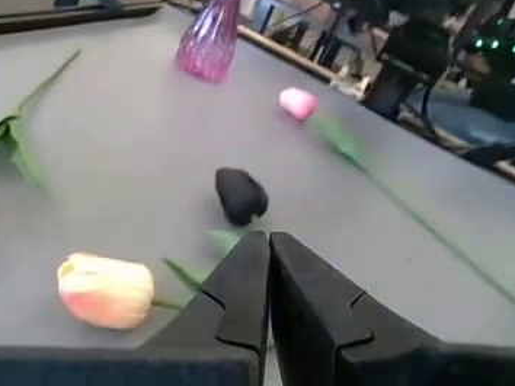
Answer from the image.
Measured along the approach axis, the fingertips are short of the cream tulip at (106,290) by 98 mm.
In the wrist camera view, aligning the jaws with the cream tulip at (106,290) takes a move of 69 mm left and 75 mm down.
